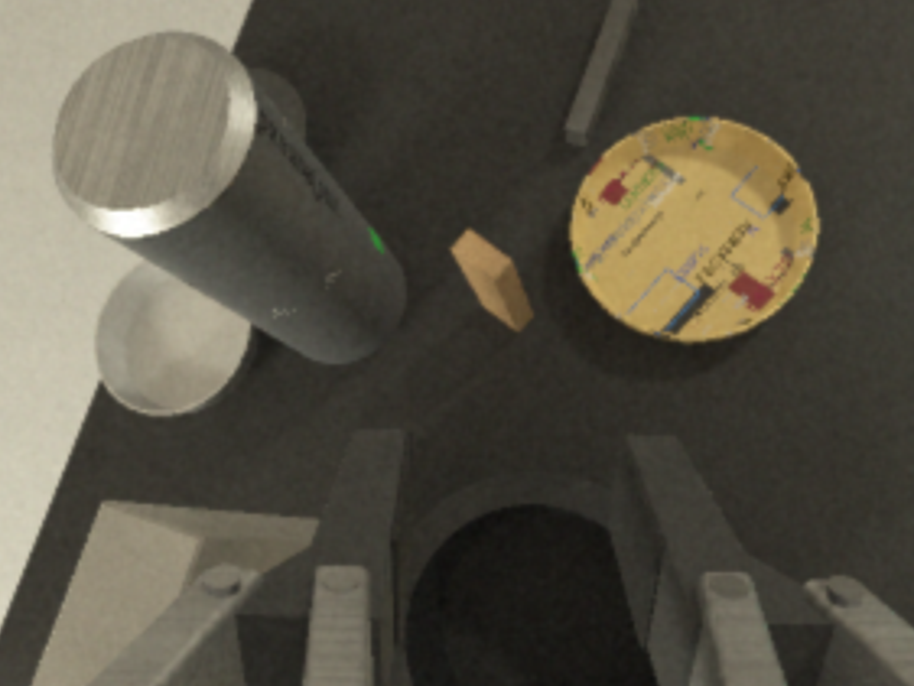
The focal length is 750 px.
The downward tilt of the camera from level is 70°.
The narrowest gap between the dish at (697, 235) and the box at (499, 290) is 2.1 cm.
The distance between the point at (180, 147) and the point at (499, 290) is 10.4 cm.
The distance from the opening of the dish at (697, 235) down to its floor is 1.1 cm.
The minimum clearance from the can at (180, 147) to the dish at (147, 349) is 0.7 cm.
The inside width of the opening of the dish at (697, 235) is 8.2 cm.
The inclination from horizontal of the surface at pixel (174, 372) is 0°.
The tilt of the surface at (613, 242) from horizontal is 0°.
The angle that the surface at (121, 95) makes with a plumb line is 90°.
